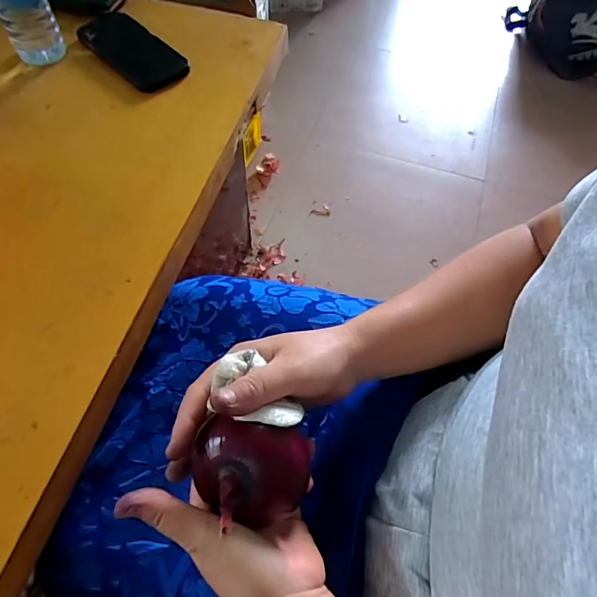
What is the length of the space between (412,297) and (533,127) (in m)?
1.249

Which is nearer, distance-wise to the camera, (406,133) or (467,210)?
(467,210)

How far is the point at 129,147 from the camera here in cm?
50.3

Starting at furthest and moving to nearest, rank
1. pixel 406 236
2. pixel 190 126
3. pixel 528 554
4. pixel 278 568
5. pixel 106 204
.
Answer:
pixel 406 236 → pixel 190 126 → pixel 106 204 → pixel 278 568 → pixel 528 554

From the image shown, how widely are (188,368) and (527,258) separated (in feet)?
1.034

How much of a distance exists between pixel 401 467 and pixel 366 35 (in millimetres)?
1618

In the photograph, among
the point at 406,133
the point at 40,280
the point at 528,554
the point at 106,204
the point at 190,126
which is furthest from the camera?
the point at 406,133

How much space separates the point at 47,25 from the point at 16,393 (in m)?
0.470

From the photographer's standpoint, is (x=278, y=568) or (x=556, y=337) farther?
(x=278, y=568)

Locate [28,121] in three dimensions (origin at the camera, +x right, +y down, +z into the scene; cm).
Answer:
(-32.4, -21.2, 53.0)

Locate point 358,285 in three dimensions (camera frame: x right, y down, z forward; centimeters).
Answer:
(13.5, -2.8, 98.3)

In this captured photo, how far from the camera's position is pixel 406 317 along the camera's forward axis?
12.57 inches

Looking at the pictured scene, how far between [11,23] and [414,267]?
0.815 metres

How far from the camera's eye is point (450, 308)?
0.323 metres

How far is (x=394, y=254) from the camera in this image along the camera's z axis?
3.355 ft

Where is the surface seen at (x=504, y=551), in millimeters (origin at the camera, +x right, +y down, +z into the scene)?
(75, 92, 157)

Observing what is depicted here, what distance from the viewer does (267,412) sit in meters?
0.257

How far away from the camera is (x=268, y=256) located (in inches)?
39.31

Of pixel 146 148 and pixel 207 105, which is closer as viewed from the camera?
pixel 146 148

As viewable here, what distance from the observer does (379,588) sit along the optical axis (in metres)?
0.278

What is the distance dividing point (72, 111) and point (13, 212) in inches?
6.27

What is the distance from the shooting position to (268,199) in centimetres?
109.3

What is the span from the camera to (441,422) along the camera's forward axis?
0.310 metres
